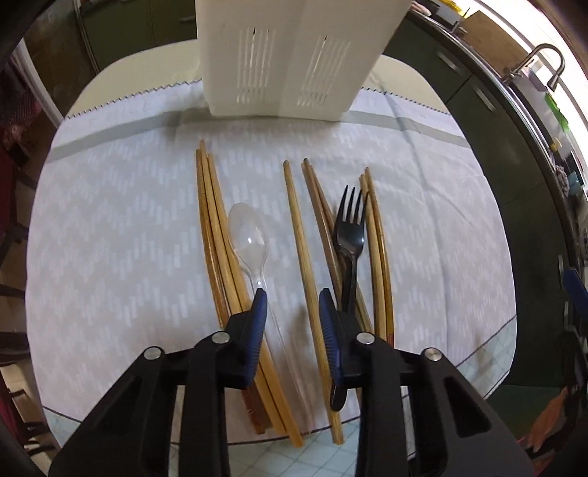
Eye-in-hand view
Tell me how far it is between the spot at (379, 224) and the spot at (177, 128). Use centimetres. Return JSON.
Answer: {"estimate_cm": 20.7}
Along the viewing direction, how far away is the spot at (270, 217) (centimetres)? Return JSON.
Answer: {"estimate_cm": 17.1}
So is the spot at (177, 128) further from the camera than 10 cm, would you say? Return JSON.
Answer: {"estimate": true}
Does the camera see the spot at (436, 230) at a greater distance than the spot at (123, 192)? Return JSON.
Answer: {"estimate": true}
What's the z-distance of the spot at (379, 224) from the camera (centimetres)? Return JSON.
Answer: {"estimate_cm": 18.4}
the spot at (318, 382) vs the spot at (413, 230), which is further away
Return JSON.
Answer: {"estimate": "spot at (413, 230)"}
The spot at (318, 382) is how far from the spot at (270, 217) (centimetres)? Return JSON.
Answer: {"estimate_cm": 13.1}
